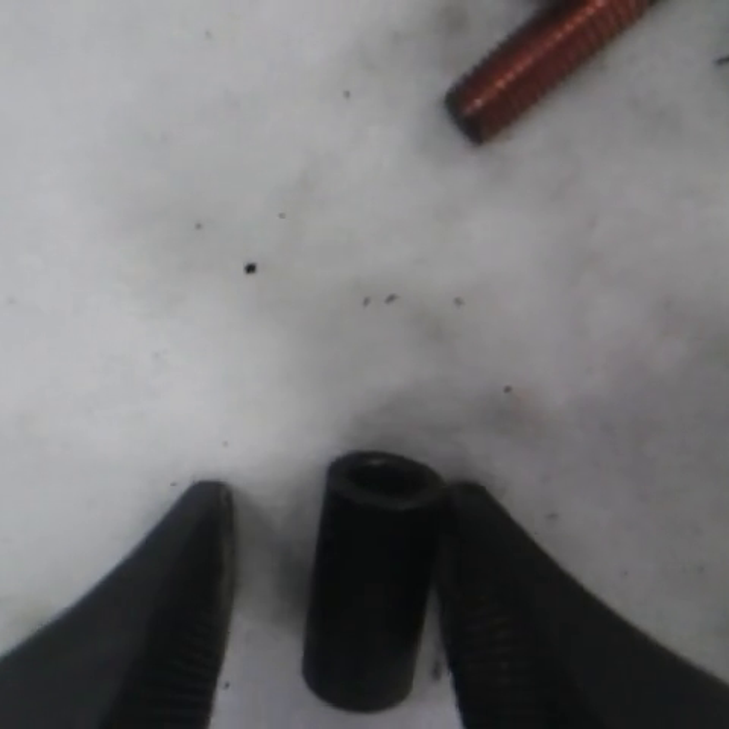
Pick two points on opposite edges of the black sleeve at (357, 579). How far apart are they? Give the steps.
Real size ≈ 1.7 cm
Opposite edges: (311, 573), (428, 590)
Size in pixels = √((428 - 311)² + (590 - 573)²) = 118 px
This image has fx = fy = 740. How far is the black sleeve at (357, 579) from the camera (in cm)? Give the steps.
Distance from the camera = focal length · real size / size in pixels = 740 · 1.7 / 118 = 10.7 cm
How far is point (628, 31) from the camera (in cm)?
9.9
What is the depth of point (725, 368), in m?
0.112
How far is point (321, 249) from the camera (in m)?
0.106
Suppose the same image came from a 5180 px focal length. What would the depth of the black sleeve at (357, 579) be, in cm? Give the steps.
Distance from the camera = focal length · real size / size in pixels = 5180 · 1.7 / 118 = 74.6 cm
